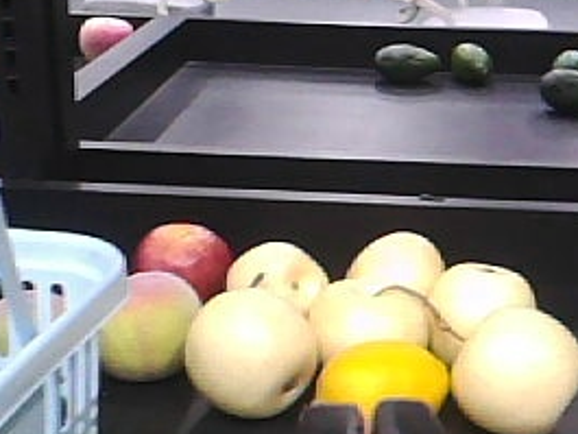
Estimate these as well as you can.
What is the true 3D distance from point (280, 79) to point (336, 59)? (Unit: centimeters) Close to 13.0 cm.
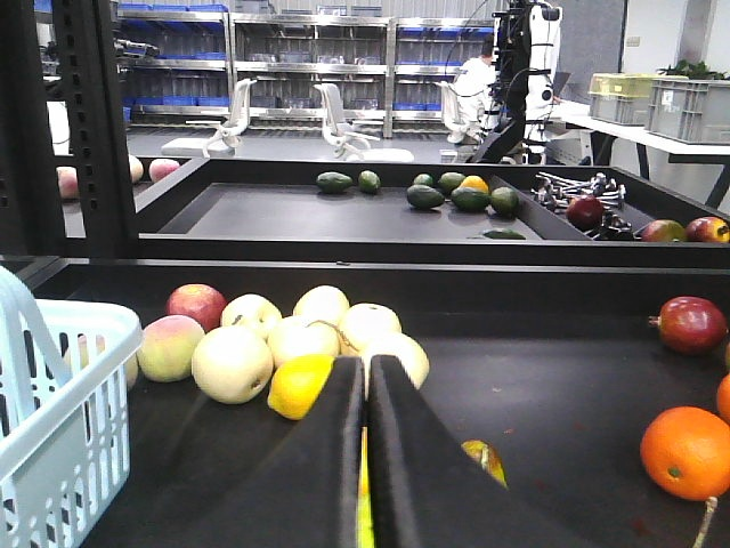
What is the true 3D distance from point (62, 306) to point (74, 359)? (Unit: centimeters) Close to 4.7 cm.
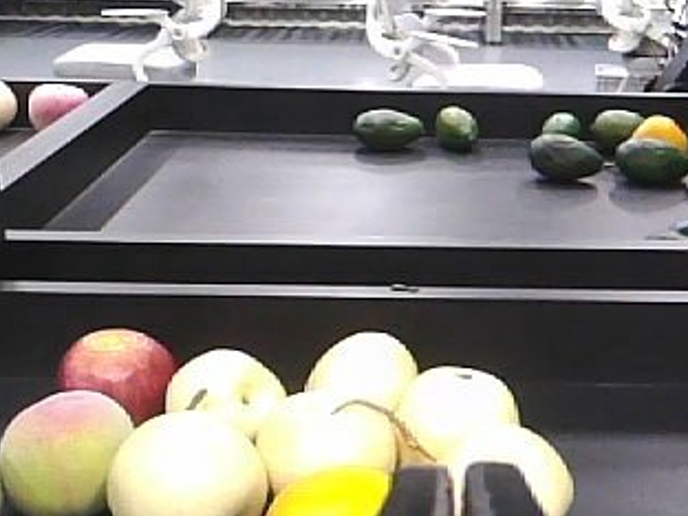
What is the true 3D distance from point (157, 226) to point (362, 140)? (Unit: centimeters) Close to 42.5 cm.
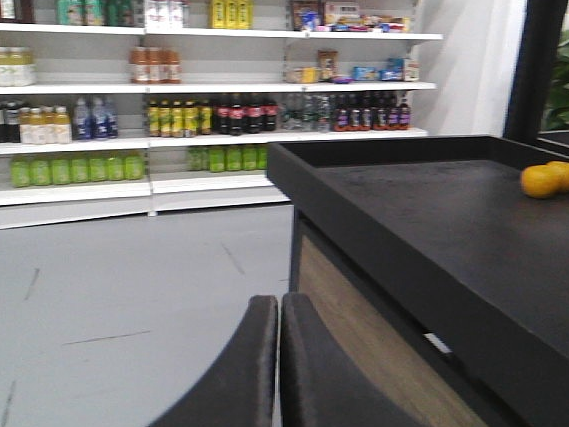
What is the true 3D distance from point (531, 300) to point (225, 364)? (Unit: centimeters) Close to 72.1 cm.
